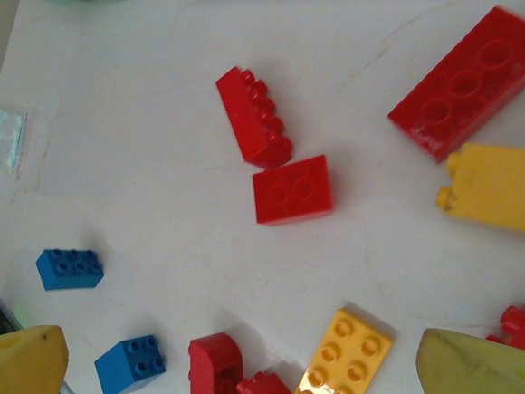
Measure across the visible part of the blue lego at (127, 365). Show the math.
Physical size ≈ 4.9 cm
Edges: (99, 376), (160, 353)
Apparent size = √((160 - 99)² + (376 - 353)²) = 65 px
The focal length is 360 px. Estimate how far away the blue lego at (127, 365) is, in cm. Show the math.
Distance from the camera = focal length × physical size / apparent size = 360 × 4.9 / 65 = 27.1 cm
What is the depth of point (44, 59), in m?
0.45
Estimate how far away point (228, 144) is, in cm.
26.5
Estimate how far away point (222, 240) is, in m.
0.26
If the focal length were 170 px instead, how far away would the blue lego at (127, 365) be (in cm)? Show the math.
Distance from the camera = focal length × physical size / apparent size = 170 × 4.9 / 65 = 12.8 cm
